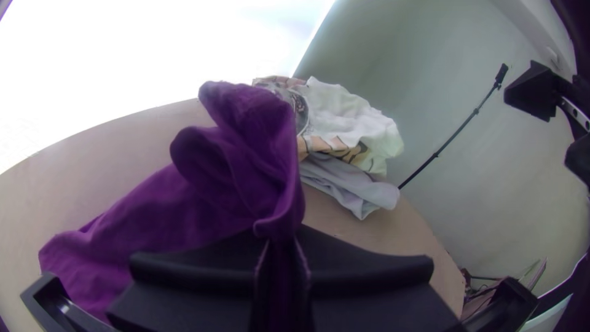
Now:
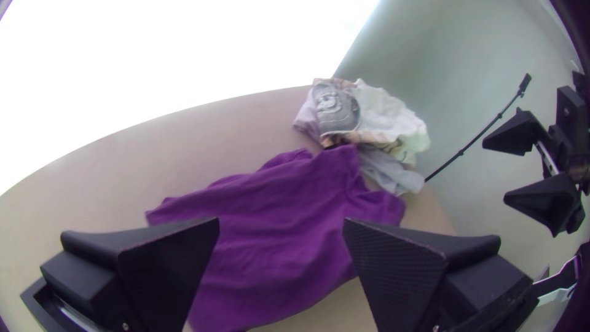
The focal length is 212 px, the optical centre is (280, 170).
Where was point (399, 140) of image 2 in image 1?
[362, 144]
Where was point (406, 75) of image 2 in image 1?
[372, 79]
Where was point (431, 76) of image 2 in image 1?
[398, 78]
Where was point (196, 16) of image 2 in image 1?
[127, 21]
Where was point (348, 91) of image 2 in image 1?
[294, 89]
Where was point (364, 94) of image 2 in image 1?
[315, 92]
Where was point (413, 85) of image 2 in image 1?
[380, 90]
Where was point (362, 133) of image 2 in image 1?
[310, 139]
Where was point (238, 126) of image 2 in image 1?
[152, 142]
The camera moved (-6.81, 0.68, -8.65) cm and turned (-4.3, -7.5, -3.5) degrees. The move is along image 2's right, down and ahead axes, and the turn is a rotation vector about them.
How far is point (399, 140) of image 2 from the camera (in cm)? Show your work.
In image 1: (362, 144)
Lens distortion: too large to triangulate
Estimated depth ≈ 37.3 cm
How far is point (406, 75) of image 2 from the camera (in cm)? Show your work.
In image 1: (372, 79)
Lens distortion: too large to triangulate
Estimated depth ≈ 135.5 cm
